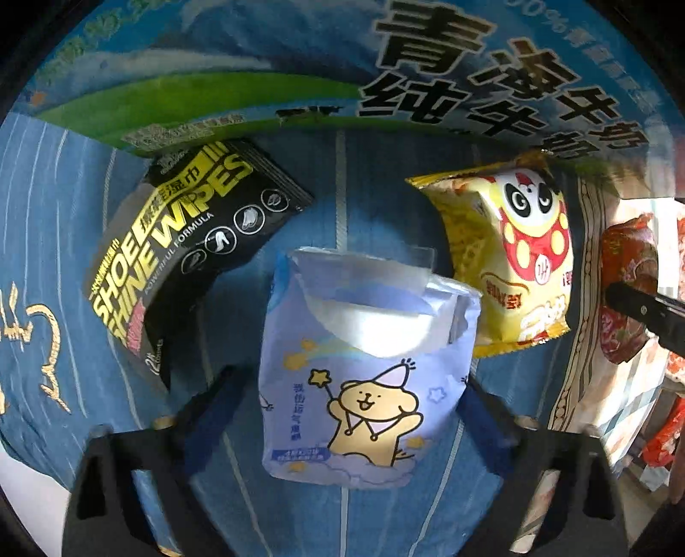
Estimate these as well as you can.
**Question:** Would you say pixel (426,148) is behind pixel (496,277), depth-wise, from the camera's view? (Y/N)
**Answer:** Y.

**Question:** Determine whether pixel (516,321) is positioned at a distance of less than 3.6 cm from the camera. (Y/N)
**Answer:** N.

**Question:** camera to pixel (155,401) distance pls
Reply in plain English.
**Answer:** Estimated at 12.8 cm.

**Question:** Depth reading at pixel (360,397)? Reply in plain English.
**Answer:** It's 9.1 cm away.

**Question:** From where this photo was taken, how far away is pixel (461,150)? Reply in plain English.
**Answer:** Looks like 11.0 cm.

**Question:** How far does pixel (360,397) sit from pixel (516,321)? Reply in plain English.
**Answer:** Approximately 6.8 cm.

